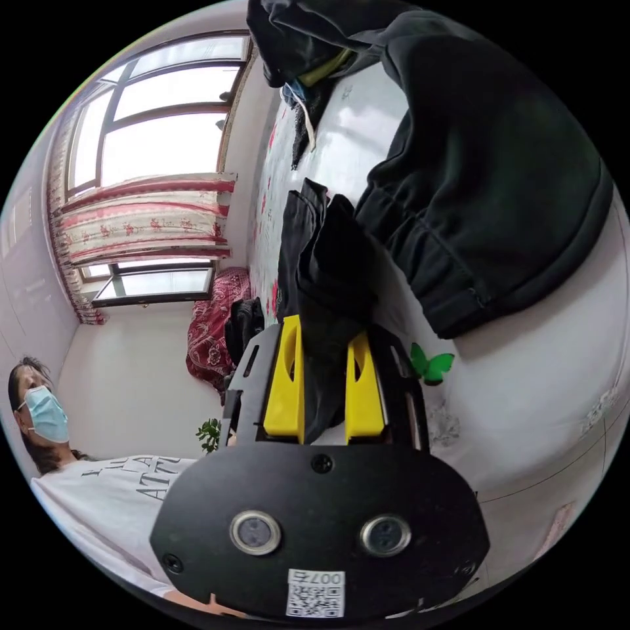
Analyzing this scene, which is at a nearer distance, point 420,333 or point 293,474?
point 293,474

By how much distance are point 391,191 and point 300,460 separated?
0.13 m

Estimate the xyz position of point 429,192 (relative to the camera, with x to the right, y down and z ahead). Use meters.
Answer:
(0.054, -0.062, 0.065)

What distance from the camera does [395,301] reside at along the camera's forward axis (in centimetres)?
10.3

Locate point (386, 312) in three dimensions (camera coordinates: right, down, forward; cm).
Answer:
(4.4, -0.6, 11.0)

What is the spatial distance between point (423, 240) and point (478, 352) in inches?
2.12

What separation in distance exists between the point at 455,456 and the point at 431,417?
2.6cm

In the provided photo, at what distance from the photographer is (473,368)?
0.203 feet

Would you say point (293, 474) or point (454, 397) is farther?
point (454, 397)

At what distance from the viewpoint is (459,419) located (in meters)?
0.07

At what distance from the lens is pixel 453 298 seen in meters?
0.06

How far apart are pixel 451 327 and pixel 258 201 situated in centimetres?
76.1

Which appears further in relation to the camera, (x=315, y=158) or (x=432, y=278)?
(x=315, y=158)

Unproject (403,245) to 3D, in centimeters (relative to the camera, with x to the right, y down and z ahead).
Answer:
(4.0, -3.6, 7.6)

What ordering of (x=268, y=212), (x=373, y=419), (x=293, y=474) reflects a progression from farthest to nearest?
(x=268, y=212) > (x=373, y=419) > (x=293, y=474)

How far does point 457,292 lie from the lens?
6.0cm

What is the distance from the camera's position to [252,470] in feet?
0.14

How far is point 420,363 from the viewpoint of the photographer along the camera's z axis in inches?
3.44

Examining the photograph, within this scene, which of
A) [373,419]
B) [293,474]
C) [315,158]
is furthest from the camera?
[315,158]

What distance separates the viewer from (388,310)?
10.9cm

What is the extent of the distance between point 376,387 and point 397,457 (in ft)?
0.11

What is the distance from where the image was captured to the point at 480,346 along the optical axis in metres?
0.06
